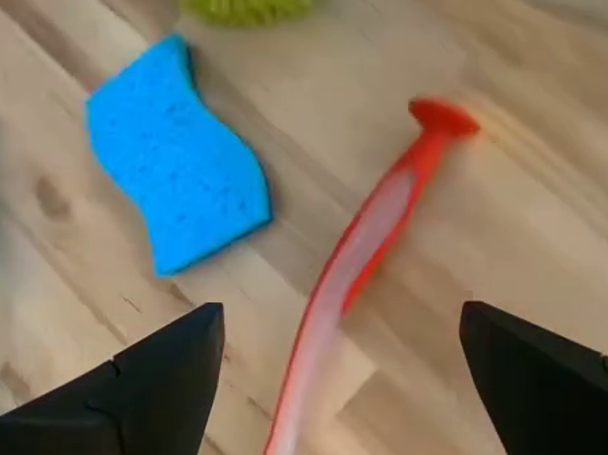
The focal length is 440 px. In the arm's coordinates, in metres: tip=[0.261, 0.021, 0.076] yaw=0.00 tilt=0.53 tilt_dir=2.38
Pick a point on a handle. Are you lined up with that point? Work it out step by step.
Handle: at (365, 257)
Going straight down, the gripper lands at: (413, 285)
Gap right in the picture ≈ -0.014 m
Gap up in the picture ≈ 0.012 m
Picture right, in the arm's axes = (cos(yaw), sin(yaw)) = (cos(0.00), sin(0.00)) = (1.000, 0.000)
Picture up, in the arm's axes = (-sin(yaw), cos(yaw)) = (0.000, 1.000)
Move = gap right * picture right + gap up * picture up = -0.014 * (1.000, 0.000) + 0.012 * (0.000, 1.000) = (-0.014, 0.012) m
Target = tip + move = (0.261, 0.021) + (-0.014, 0.012) = (0.247, 0.033) m
Length of the move = sqrt((-0.014)^2 + 0.012^2) = 0.018 m
Lined up (within 0.02 m)? 0.018 < 0.02, so yes
